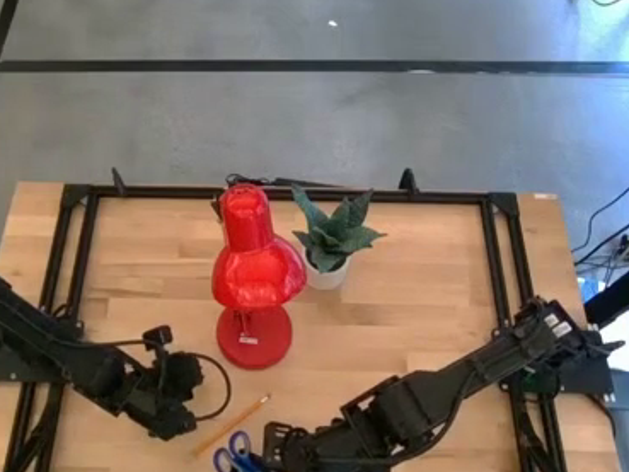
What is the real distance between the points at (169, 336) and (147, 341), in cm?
4.2
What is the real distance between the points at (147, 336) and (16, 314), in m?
0.257
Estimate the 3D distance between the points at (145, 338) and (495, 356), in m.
0.563
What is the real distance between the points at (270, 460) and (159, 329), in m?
0.333
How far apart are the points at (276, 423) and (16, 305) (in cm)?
36.6
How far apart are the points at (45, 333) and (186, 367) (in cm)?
22.3
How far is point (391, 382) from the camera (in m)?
0.583
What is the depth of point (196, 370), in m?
0.860
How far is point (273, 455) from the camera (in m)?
0.669
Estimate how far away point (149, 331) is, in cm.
91.6
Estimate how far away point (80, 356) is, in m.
0.742
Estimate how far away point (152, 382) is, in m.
0.848
